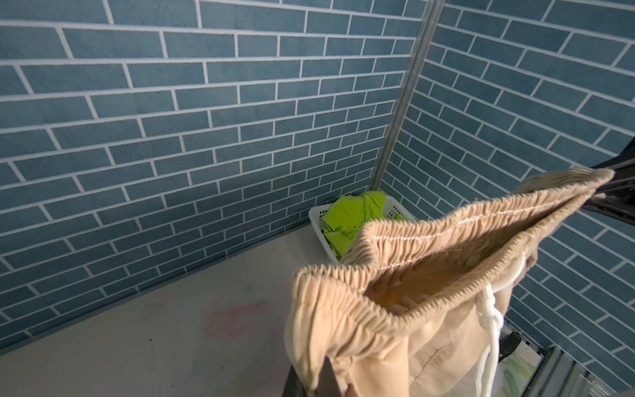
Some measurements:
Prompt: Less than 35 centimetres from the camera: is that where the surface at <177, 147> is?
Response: Nope.

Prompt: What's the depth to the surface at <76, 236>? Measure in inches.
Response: 19.1 inches.

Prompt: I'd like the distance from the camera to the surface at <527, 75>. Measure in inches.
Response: 25.3 inches.

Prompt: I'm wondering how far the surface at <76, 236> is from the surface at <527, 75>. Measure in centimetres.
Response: 105.8 centimetres.

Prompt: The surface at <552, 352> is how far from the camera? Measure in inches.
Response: 27.8 inches.

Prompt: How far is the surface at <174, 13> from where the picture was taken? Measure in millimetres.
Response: 410 millimetres.

